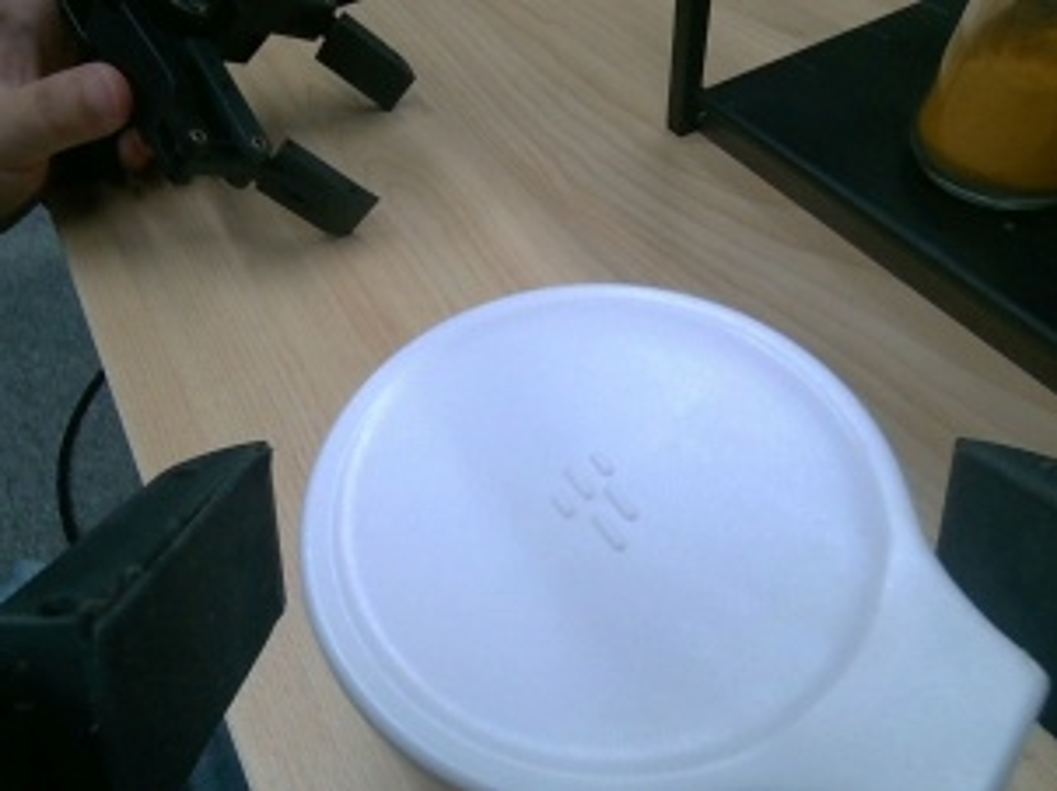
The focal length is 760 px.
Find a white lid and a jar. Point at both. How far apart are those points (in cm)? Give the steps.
White lid: at (607, 502), depth ≈ 7.4 cm
Jar: at (1048, 68), depth ≈ 22.9 cm
Difference across the image ≈ 19.0 cm
Depth difference = 22.9 - 7.4 = 15.5 cm
Straight-line distance = sqrt(difference across the image^2 + depth difference^2) = sqrt(19.0^2 + 15.5^2) = 24.5 cm
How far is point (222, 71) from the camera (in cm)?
26.5
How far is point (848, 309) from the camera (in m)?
0.264
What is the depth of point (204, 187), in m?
0.327
